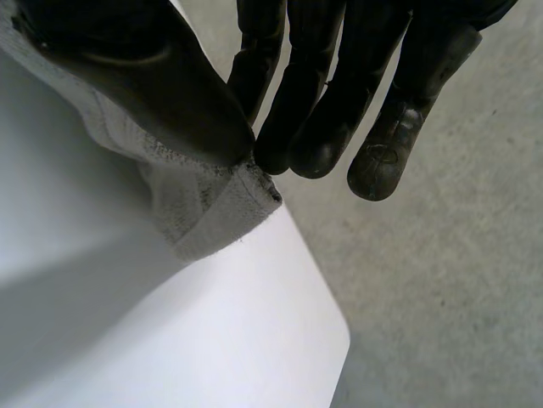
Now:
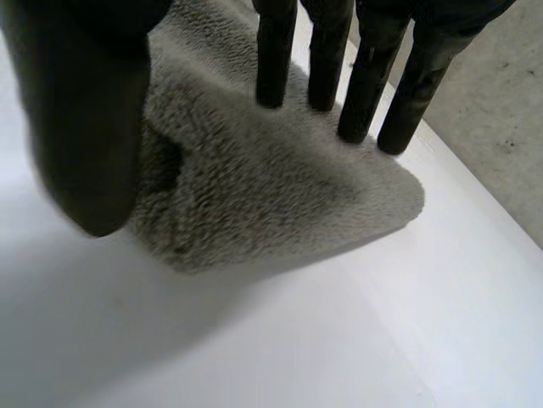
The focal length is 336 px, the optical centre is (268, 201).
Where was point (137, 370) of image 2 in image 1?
out of view
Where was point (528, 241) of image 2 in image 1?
[288, 224]
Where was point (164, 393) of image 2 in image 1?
out of view
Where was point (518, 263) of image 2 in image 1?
[264, 239]
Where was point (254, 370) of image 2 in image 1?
out of view
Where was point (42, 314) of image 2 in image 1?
out of view
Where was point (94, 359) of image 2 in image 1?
out of view
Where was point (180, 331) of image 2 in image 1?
out of view
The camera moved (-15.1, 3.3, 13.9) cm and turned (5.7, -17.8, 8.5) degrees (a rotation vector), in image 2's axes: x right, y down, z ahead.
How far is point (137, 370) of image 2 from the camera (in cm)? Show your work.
Same point in image 1: out of view, so can't triangulate
Depth: about 20.0 cm
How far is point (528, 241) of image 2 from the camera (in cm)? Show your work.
Same point in image 1: (288, 224)
Lens distortion: small
With the camera's turn undone = (288, 224) rotated by (-5.7, 17.8, -8.5) degrees = (405, 249)
Disparity in x = 405 - 528 = -123 px
Pixels from centre = 405 - 268 = 137 px
Depth = (focal length * move right - pixels from centre * move ahead) / disparity = (336 * (-15.1) - 137 * 13.9) / (-123) = (-5073.6 - 1904.3) / (-123) = -6977.9 / (-123) = 56.7 cm
